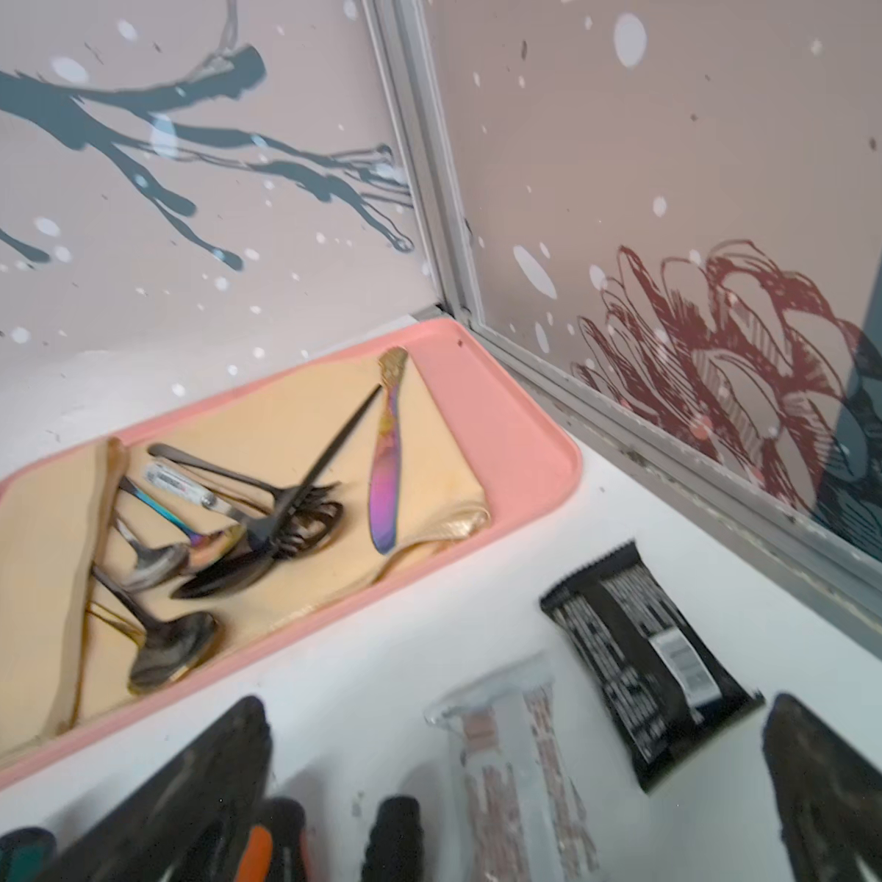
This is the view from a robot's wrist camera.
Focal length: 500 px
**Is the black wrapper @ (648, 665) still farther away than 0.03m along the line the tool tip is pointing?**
yes

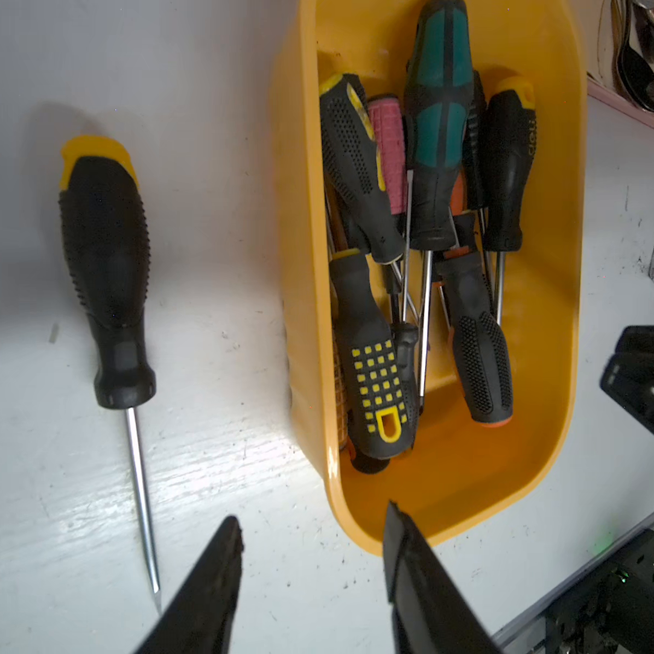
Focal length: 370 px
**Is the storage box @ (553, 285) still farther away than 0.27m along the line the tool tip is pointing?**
no

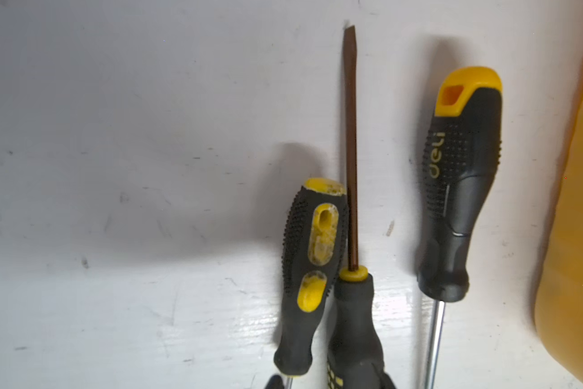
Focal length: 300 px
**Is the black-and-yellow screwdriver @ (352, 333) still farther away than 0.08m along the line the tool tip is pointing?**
no

